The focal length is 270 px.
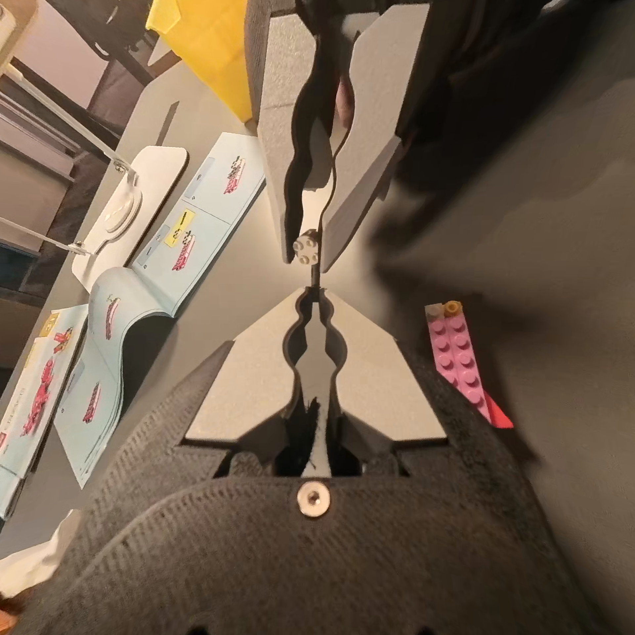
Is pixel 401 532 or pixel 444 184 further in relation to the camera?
pixel 444 184

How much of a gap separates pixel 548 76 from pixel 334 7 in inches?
5.21

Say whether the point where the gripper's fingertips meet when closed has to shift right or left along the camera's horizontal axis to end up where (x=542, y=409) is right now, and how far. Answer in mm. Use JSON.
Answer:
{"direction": "right", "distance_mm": 95}

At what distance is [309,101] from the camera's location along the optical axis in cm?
12.0

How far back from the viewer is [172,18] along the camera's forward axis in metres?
0.24

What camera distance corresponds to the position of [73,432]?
27.2cm

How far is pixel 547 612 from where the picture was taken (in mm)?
38

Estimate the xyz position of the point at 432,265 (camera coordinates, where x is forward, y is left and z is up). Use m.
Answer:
(0.153, -0.066, 0.030)

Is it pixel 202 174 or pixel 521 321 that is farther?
pixel 202 174

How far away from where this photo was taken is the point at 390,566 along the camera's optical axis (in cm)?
4.2

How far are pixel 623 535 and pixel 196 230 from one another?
0.34 meters

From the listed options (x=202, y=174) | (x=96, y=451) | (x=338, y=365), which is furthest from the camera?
(x=202, y=174)

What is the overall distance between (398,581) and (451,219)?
0.17 meters

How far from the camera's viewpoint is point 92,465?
0.24m

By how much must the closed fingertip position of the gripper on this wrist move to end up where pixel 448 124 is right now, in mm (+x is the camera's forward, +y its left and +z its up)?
(24, -86, 112)

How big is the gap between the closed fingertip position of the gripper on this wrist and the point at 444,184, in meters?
0.10

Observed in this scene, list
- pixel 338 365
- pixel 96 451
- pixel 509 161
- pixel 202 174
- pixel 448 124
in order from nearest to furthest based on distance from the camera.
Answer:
pixel 338 365
pixel 509 161
pixel 448 124
pixel 96 451
pixel 202 174

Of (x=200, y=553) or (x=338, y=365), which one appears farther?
(x=338, y=365)

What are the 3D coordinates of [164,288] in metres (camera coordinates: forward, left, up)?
(0.268, 0.154, 0.029)

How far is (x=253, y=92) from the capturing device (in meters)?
0.12

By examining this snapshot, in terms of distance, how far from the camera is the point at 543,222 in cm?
13.3

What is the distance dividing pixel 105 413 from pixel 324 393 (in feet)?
0.76

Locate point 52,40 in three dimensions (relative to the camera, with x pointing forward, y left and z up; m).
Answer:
(3.037, 3.018, 3.157)

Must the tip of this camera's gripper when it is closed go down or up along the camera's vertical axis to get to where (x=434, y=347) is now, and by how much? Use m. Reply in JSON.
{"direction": "down", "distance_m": 0.029}

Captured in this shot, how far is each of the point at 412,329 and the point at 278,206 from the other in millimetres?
95

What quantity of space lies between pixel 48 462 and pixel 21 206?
402.7cm

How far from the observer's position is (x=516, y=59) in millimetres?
167
